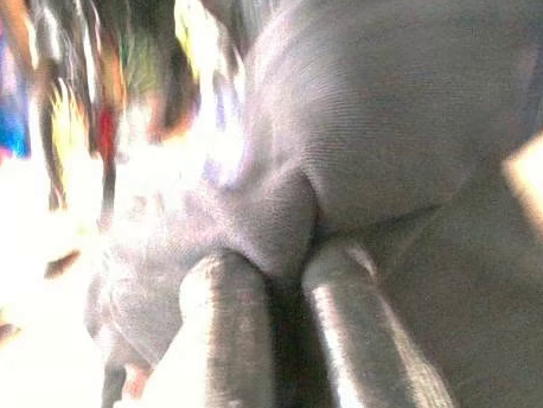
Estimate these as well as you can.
The point at column 285, row 256 lies at roughly 8 centimetres from the camera.
Seen from the camera, the point at column 225, row 236 lies at a depth of 9 centimetres.
In the real scene, the point at column 236, row 262 and the point at column 372, row 99 are separated by 4 centimetres, point to point.
Looking through the camera, the point at column 372, row 99 is about 10 centimetres away.
